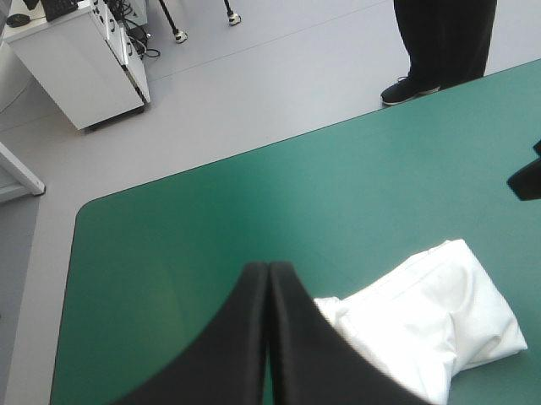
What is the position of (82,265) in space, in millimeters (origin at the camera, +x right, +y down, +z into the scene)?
(-305, 139, 696)

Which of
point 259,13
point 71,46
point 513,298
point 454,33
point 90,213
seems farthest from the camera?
point 259,13

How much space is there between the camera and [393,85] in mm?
1833

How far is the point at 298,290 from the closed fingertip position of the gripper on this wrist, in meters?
0.023

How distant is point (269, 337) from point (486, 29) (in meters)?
1.587

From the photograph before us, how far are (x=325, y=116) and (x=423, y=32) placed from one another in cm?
56.4

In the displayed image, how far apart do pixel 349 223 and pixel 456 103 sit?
0.946ft

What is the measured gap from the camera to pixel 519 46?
1.824m

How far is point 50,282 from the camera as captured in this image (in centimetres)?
173.7

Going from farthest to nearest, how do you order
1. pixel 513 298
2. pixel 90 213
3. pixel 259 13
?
pixel 259 13
pixel 90 213
pixel 513 298

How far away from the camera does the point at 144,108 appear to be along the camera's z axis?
2330 millimetres

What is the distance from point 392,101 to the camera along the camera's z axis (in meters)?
1.838

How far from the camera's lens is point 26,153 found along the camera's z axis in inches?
92.53

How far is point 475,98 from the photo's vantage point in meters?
0.702

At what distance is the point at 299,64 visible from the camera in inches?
87.38

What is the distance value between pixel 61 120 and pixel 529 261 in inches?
99.43

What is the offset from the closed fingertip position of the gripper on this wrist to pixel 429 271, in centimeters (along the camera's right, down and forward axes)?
(19.0, 7.4, 37.4)

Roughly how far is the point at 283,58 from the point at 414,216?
184.5cm

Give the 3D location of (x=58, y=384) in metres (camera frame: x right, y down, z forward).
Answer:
(-0.283, 0.276, 0.574)

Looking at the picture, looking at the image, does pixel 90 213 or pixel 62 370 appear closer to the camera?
pixel 62 370

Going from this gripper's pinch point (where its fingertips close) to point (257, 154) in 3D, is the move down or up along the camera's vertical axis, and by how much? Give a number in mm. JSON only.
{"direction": "up", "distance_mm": 80}

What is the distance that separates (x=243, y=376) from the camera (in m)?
0.065

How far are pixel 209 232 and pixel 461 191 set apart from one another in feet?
1.260

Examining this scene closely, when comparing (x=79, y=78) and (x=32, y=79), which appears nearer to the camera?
(x=79, y=78)

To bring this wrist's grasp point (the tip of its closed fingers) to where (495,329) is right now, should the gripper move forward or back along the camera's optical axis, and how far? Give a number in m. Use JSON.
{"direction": "forward", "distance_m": 0.326}

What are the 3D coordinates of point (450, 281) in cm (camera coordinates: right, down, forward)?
(21.0, 11.5, 48.4)

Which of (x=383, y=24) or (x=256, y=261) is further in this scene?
(x=383, y=24)
